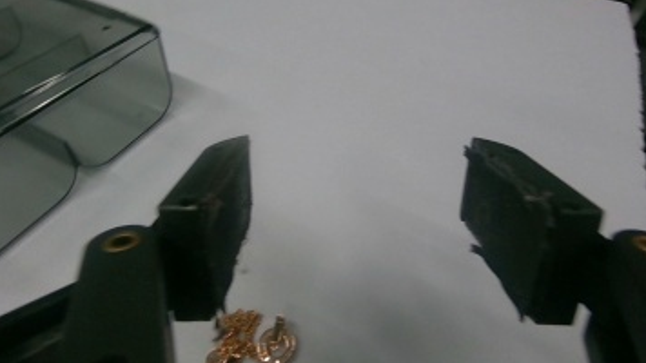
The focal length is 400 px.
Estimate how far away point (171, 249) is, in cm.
6.9
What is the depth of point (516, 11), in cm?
32.0
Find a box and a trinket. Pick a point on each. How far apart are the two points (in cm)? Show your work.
Box: at (24, 95), depth ≈ 14.7 cm
Trinket: at (253, 343), depth ≈ 13.3 cm
Gap across the image ≈ 12.3 cm
Depth gap = 14.7 - 13.3 = 1.4 cm
Straight-line distance = √(gap across the image² + depth gap²) = √(12.3² + 1.4²) = 12.4 cm
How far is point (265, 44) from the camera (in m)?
0.266
